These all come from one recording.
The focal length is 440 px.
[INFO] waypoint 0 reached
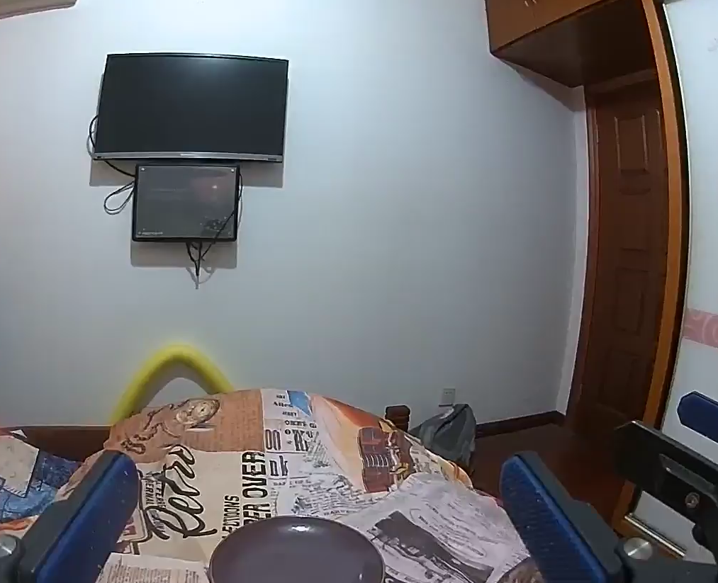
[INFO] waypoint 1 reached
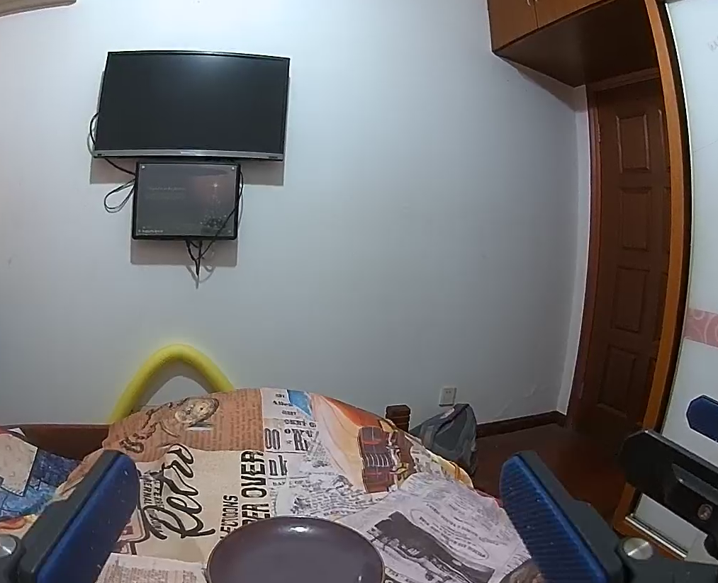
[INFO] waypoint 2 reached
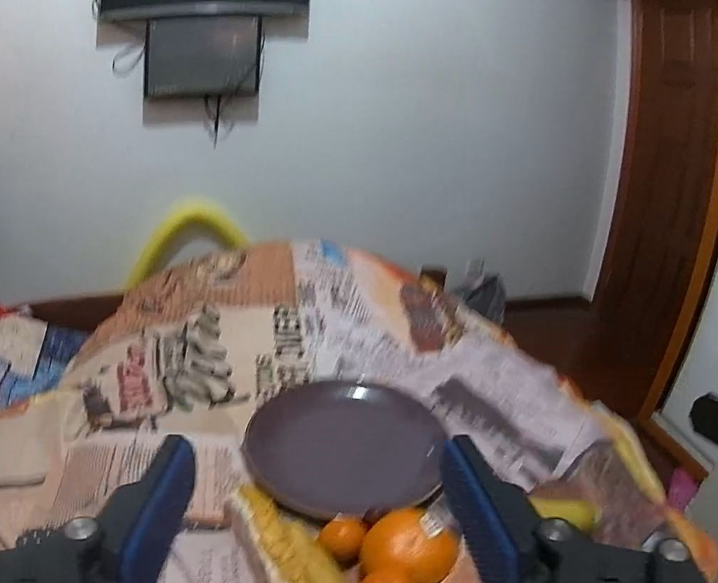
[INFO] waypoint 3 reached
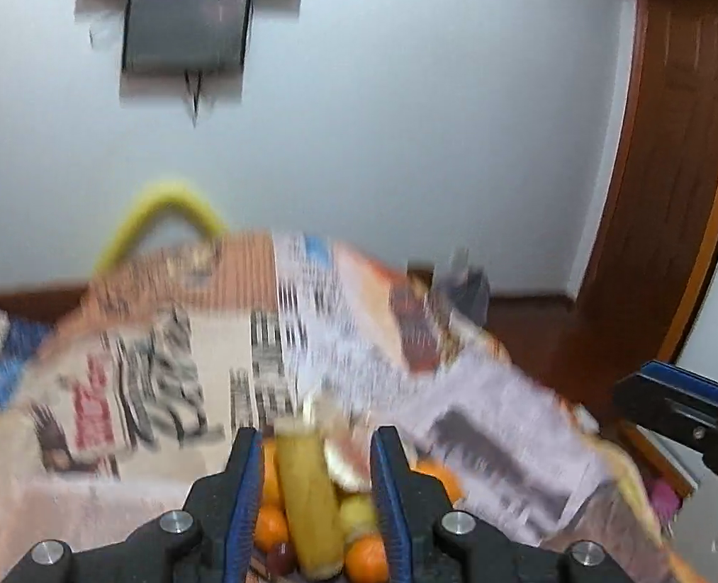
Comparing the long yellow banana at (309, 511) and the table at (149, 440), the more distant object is the table.
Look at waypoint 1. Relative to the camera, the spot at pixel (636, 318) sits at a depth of 1.9 m.
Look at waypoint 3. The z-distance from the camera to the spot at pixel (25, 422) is 0.3 m.
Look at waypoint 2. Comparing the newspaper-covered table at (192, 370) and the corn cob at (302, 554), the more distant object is the newspaper-covered table.
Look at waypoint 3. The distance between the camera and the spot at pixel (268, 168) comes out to 1.5 m.
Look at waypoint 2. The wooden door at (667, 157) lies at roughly 1.7 m from the camera.
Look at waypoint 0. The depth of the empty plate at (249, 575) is 0.4 m.
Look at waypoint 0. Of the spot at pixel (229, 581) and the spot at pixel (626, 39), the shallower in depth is the spot at pixel (229, 581).
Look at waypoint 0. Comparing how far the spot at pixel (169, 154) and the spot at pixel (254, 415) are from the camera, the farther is the spot at pixel (169, 154).
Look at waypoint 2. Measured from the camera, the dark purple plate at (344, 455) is 0.4 m away.
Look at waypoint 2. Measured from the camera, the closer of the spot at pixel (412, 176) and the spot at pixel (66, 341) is the spot at pixel (66, 341).
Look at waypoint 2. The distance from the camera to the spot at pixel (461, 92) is 1.7 m.
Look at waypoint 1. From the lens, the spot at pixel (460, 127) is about 2.0 m away.
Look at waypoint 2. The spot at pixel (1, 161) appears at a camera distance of 1.1 m.
